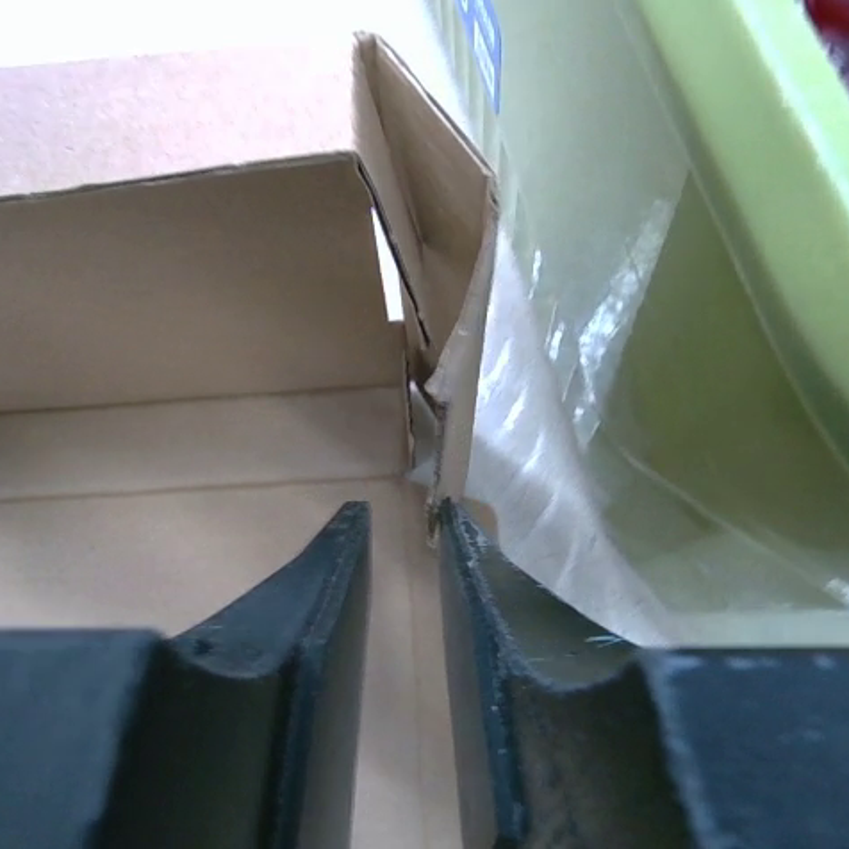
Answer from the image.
Could you work out how far sideways the hand has to go to line up with the blue label? Write numbers in words.
Answer:
right two centimetres
Within 4 centimetres, is the end effector aimed at the box at pixel 122,366? (yes/no)
Answer:
no
Along the gripper's pointing direction, how far is the fingertip plane from the blue label? Write numbers in words.
Answer:
ten centimetres
Teleop check — nudging the hand 2.8 centimetres forward, would it still be short of the box at pixel 122,366? (yes/no)
Answer:
yes
